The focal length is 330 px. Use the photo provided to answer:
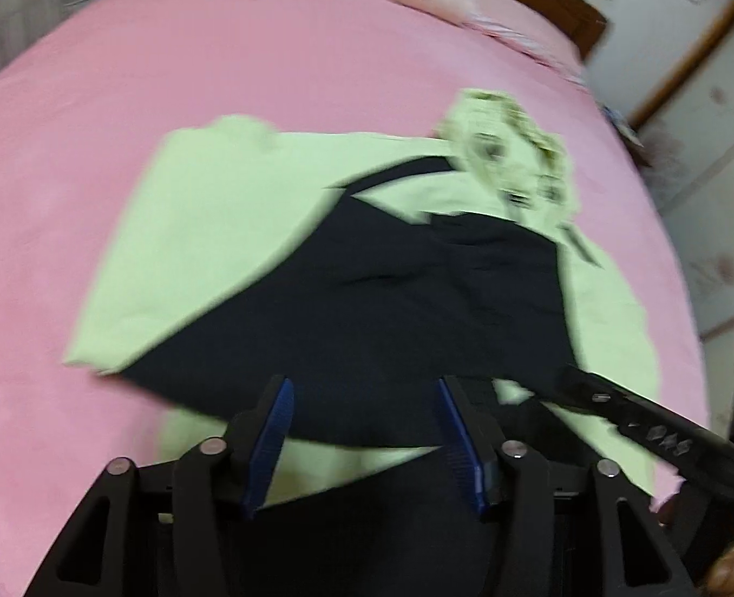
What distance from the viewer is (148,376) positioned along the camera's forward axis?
6.07 inches

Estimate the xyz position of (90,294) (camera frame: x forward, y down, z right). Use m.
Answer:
(0.160, -0.003, -0.177)

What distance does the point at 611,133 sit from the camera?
902mm

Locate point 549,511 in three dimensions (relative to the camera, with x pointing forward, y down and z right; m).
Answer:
(0.048, 0.042, 0.036)

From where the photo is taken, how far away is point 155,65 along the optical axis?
29.6 centimetres

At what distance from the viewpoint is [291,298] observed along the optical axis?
0.203 metres

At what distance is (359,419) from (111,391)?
16.0 cm

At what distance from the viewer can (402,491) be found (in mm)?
183

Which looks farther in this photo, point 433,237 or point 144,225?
point 433,237

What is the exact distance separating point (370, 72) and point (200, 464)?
519mm

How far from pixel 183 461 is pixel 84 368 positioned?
165mm

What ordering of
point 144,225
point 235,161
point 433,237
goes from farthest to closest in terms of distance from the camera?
1. point 433,237
2. point 235,161
3. point 144,225

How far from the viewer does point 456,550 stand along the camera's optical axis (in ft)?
0.567

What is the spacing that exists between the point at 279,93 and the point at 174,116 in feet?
0.413

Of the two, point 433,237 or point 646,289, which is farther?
point 646,289

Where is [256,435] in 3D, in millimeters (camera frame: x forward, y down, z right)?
(80, 36, -29)

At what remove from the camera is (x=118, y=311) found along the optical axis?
157 millimetres

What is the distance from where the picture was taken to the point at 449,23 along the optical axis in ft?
2.510

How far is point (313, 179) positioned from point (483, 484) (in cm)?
25.5

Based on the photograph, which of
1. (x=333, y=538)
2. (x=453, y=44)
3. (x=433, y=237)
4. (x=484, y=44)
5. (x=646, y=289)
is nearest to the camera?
(x=333, y=538)

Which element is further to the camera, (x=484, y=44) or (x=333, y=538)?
(x=484, y=44)

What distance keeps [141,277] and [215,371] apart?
8.2 centimetres

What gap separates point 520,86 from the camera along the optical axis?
666mm
